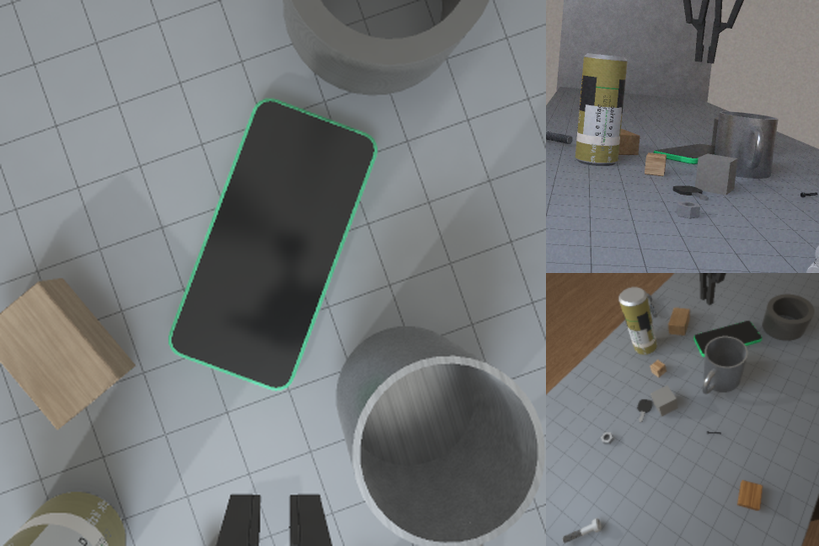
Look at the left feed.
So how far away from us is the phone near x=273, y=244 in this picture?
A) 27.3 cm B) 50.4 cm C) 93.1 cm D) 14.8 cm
A
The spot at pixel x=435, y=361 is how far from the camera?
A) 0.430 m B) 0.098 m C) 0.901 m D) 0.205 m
D
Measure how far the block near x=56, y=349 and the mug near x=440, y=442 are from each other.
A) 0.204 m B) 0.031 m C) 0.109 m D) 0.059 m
A
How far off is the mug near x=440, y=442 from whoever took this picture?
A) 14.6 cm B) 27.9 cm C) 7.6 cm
B
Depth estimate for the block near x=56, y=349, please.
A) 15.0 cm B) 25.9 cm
B
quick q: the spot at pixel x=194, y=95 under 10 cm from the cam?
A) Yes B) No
B
